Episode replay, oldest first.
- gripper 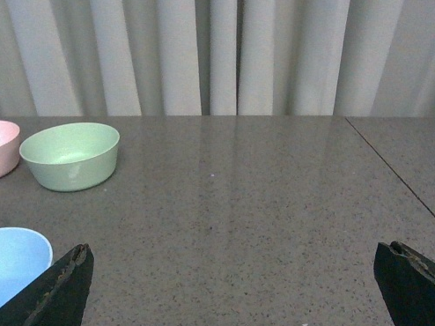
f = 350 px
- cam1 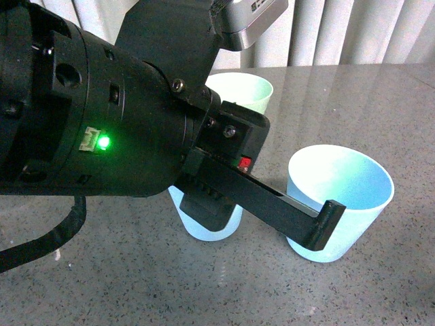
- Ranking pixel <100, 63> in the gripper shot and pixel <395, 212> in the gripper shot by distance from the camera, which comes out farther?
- pixel <100, 63> in the gripper shot
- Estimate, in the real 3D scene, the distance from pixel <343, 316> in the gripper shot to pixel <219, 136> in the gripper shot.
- around 33.9 centimetres
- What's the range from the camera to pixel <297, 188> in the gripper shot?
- around 42.6 centimetres
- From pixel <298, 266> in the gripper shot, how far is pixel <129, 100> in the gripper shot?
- around 43.1 centimetres
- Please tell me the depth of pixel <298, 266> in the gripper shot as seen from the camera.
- around 31.1 centimetres
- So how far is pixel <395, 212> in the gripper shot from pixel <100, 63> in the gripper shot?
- around 49.0 centimetres
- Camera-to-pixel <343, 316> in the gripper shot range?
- around 26.7 centimetres
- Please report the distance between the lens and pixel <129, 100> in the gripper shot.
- around 61.7 centimetres
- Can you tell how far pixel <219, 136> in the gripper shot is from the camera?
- around 55.2 centimetres
